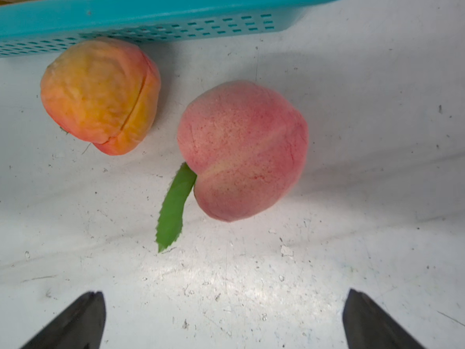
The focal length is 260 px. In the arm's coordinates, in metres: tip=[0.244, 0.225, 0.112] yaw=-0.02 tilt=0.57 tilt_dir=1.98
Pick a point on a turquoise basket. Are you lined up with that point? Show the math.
Turquoise basket: pixel (214, 0)
Spot straight below the gripper: (261, 239)
Offset right in the image ≈ -0.003 m
Offset up in the image ≈ 0.100 m
Image right, in the arm's axes = (cos(yaw), sin(yaw)) = (cos(-0.02), sin(-0.02)) = (1.000, -0.020)
Image up, in the arm's axes = (-sin(yaw), cos(yaw)) = (0.020, 1.000)
Move = offset right × image right + offset up × image up = -0.003 × (1.000, -0.020) + 0.100 × (0.020, 1.000) = (-0.001, 0.100) m
New position = tip + move = (0.244, 0.225) + (-0.001, 0.100) = (0.243, 0.325) m
Length of the move = √((-0.001)² + 0.100²) = 0.100 m
Lined up (within 0.02 m)? 0.100 ≥ 0.02, so no
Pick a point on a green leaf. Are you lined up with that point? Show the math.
Green leaf: pixel (172, 207)
Spot straight below the gripper: (261, 239)
Offset right in the image ≈ -0.037 m
Offset up in the image ≈ 0.027 m
Image right, in the arm's axes = (cos(yaw), sin(yaw)) = (cos(-0.02), sin(-0.02)) = (1.000, -0.020)
Image up, in the arm's axes = (-sin(yaw), cos(yaw)) = (0.020, 1.000)
Move = offset right × image right + offset up × image up = -0.037 × (1.000, -0.020) + 0.027 × (0.020, 1.000) = (-0.036, 0.028) m
New position = tip + move = (0.244, 0.225) + (-0.036, 0.028) = (0.208, 0.253) m
Length of the move = √((-0.036)² + 0.028²) = 0.046 m
Lined up (within 0.02 m)? 0.046 ≥ 0.02, so no
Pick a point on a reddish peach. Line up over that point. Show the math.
Reddish peach: pixel (243, 130)
Spot straight below the gripper: (261, 239)
Offset right in the image ≈ 0.000 m
Offset up in the image ≈ 0.064 m
Image right, in the arm's axes = (cos(yaw), sin(yaw)) = (cos(-0.02), sin(-0.02)) = (1.000, -0.020)
Image up, in the arm's axes = (-sin(yaw), cos(yaw)) = (0.020, 1.000)
Move = offset right × image right + offset up × image up = 0.000 × (1.000, -0.020) + 0.064 × (0.020, 1.000) = (0.001, 0.064) m
New position = tip + move = (0.244, 0.225) + (0.001, 0.064) = (0.245, 0.289) m
Length of the move = √(0.001² + 0.064²) = 0.064 m
Already lined up (within 0.02 m)? 0.064 ≥ 0.02, so no
